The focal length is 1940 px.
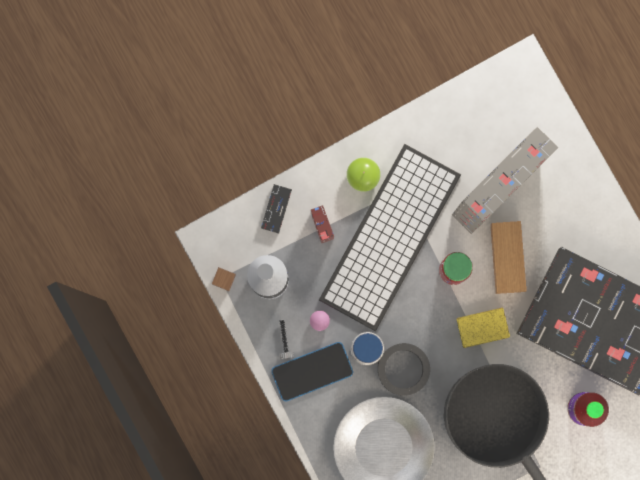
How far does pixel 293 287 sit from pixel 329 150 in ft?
0.934

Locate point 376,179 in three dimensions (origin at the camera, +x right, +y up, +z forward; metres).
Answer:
(0.112, 0.120, 3.830)

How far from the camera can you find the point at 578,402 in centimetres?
373.0

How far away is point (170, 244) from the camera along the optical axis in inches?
180.28

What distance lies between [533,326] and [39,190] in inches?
53.89

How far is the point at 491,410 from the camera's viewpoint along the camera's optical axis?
384.2 centimetres

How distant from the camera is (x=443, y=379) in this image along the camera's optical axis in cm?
385.1

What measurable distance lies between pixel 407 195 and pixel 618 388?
1.866 feet

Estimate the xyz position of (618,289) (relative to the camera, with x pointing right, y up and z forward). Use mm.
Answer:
(588, -97, 3811)

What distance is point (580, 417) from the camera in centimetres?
372.4

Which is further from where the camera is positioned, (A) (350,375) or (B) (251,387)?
(B) (251,387)

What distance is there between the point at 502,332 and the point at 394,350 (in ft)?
0.718

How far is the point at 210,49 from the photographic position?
461.4 cm

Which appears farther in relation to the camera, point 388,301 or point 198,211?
point 198,211

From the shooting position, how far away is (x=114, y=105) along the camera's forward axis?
4604mm

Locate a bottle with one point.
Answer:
[588,409]

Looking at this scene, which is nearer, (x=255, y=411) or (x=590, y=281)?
(x=590, y=281)

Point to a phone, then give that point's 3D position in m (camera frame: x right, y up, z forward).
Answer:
(312, 371), at (-0.015, -0.261, 3.844)

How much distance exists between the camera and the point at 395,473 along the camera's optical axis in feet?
12.575
